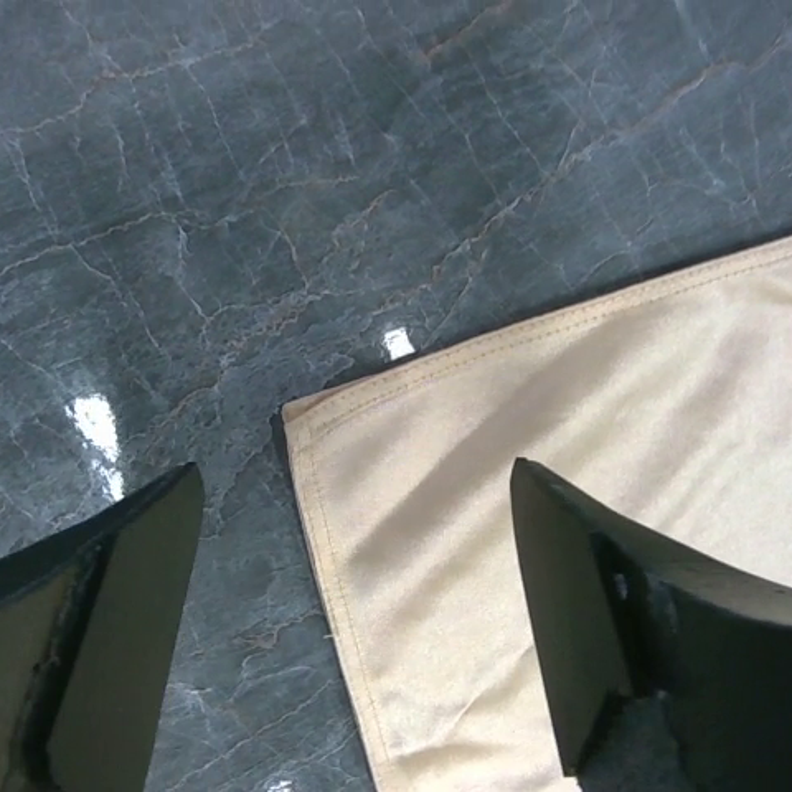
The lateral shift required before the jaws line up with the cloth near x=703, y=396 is 11.7 cm right.
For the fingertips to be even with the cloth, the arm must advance 5.8 cm.
